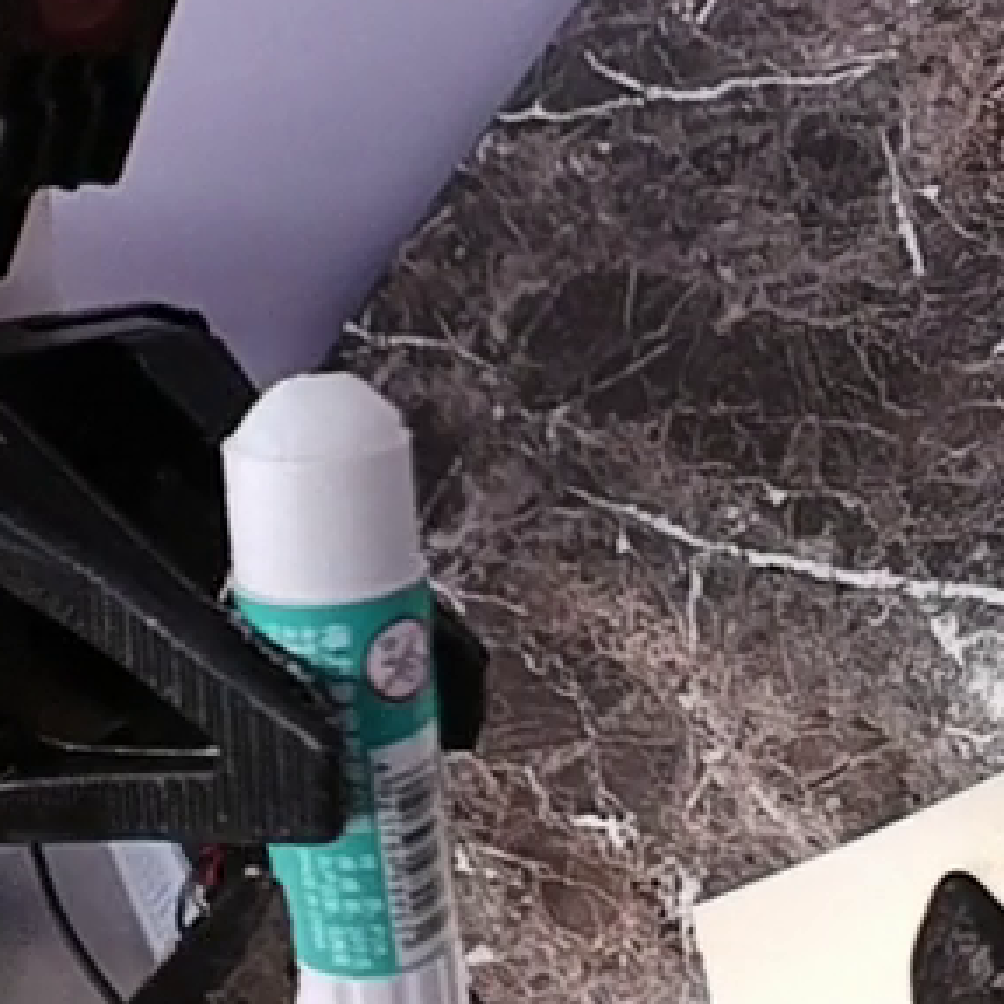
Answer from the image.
For grasp planning: is the width of the white cap at x=320, y=456 more than 40 mm?
Answer:
No
which direction does the white cap at x=320, y=456 have to move sideways to be centered in the pic?
Answer:
Right
How do I get the white cap at x=320, y=456 to the location of the glue stick at x=327, y=550? Answer in camera directions: left/right, up/down, forward/back. [millimeters]
Answer:
0 mm right, 10 mm down and 0 mm forward
